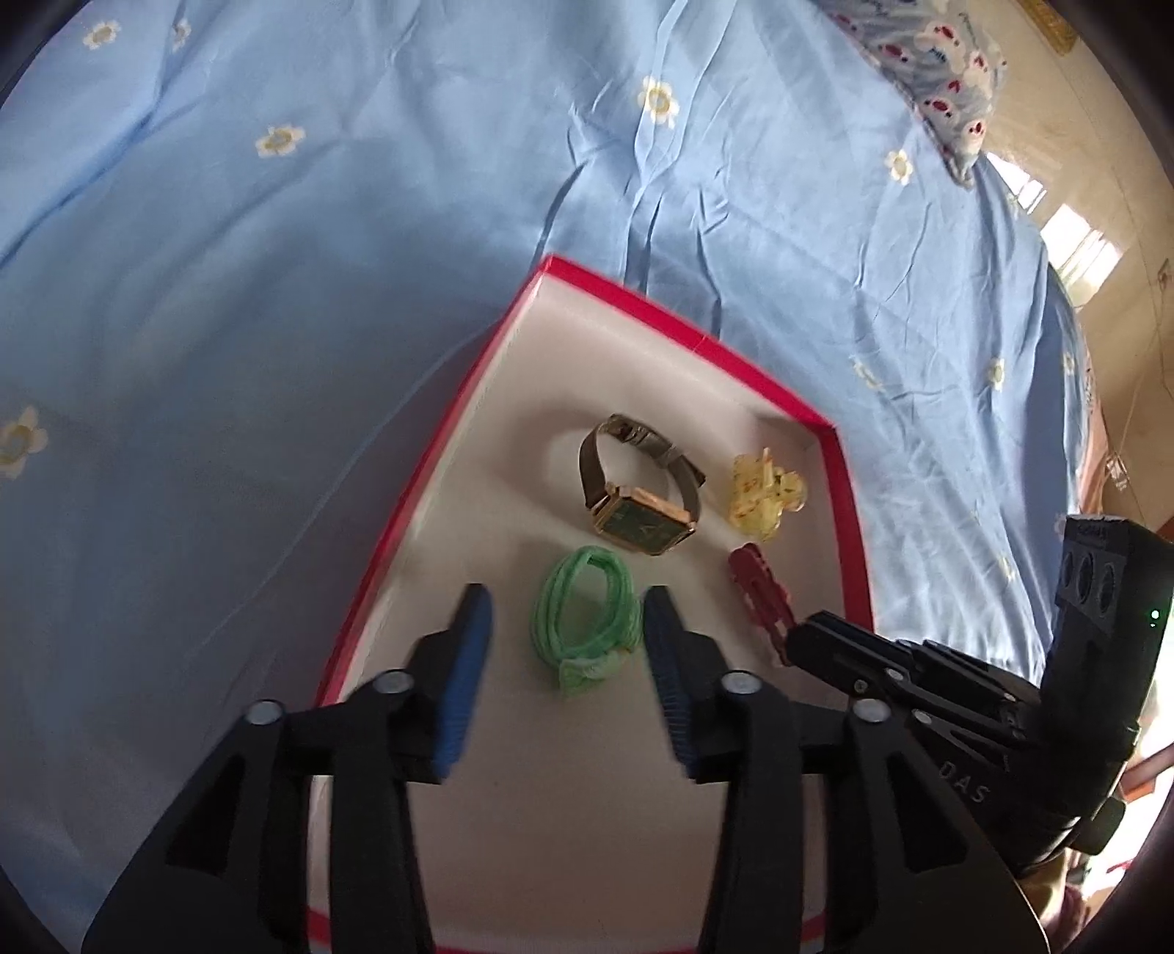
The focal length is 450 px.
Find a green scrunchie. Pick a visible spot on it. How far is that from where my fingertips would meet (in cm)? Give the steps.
Where the fingertips would meet: pixel (565, 600), depth ≈ 13.1 cm
Green scrunchie: pixel (585, 664), depth ≈ 12.9 cm
Forward = object depth − fingertip depth = 12.9 − 13.1 = -0.2 cm
Right of the fingertips ≈ 0.6 cm
Down from the fingertips ≈ 2.0 cm
Total distance = √(forward² + right² + down²) = √((-0.2)² + 0.6² + 2.0²) = 2.1 cm
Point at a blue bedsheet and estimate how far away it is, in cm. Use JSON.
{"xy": [271, 223], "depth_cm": 20.4}
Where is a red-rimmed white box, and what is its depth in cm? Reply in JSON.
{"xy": [569, 833], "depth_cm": 10.9}
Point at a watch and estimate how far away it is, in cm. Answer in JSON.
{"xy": [633, 518], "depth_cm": 16.4}
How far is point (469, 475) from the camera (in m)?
0.162
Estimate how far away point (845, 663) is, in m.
0.132
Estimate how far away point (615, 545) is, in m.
0.171
